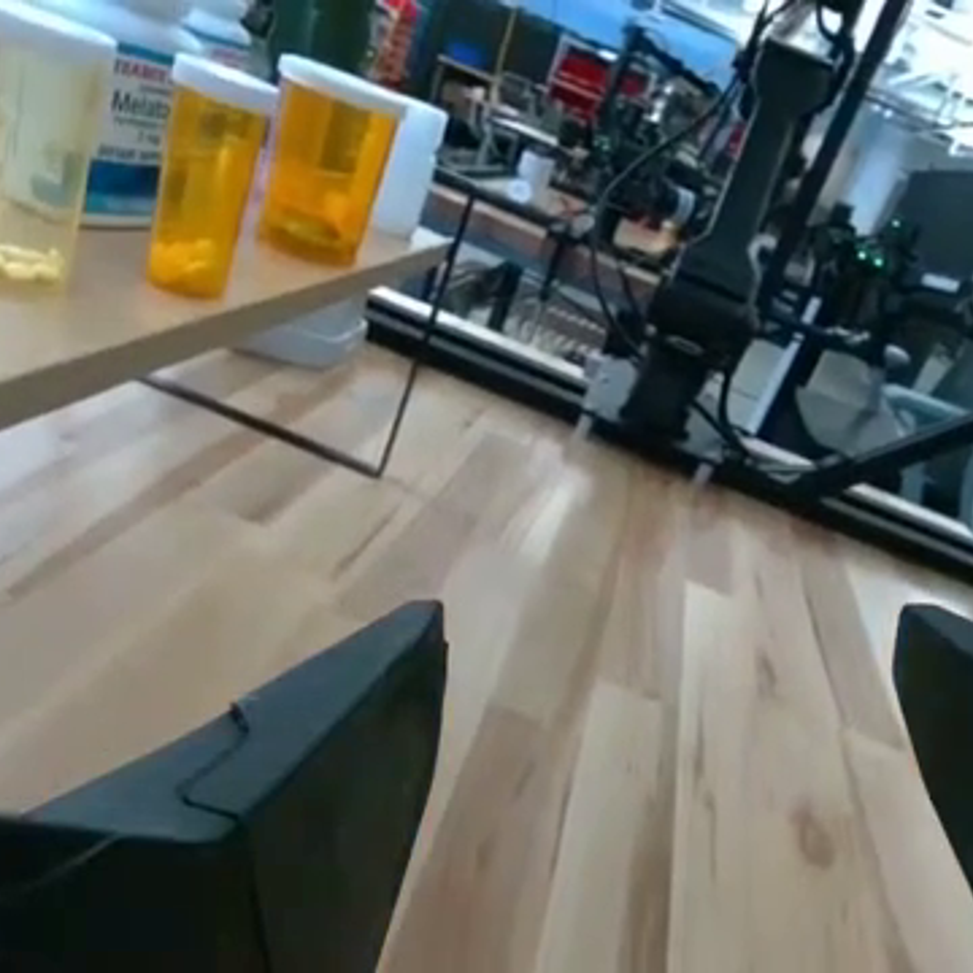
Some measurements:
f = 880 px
[INFO] max dimension of one of the orange bottles: 6.2 cm
[INFO] the orange bottles observed depth: 23.7 cm
